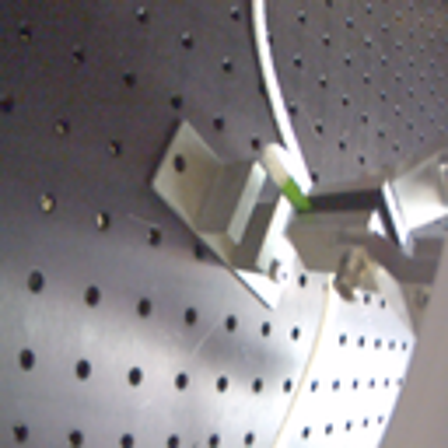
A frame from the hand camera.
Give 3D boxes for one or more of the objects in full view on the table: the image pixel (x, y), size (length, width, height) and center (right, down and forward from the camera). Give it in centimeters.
- metal bracket: [218, 201]; [8.5, 2.9, 2.8]; [1.0, 0.0, 17.3] cm

